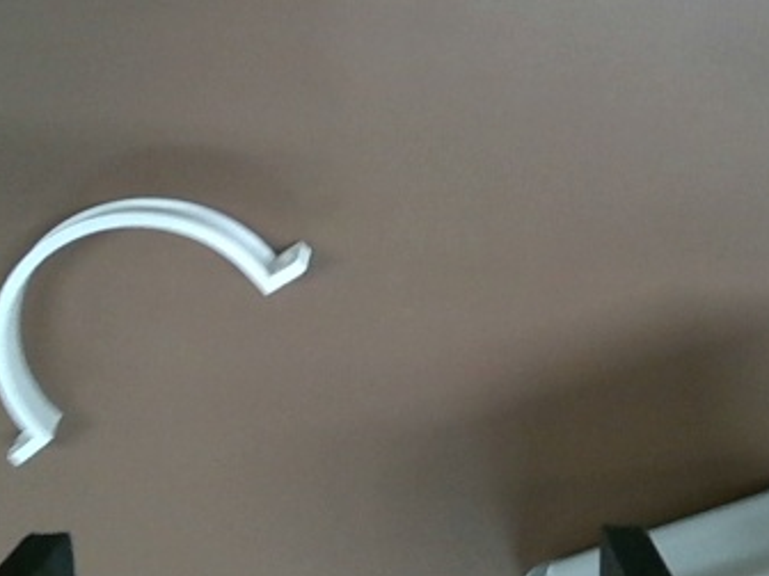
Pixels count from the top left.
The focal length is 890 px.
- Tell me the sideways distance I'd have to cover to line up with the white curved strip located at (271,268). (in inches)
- 2.3in left
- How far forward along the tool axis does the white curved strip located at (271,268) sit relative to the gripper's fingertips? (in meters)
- around 0.304m
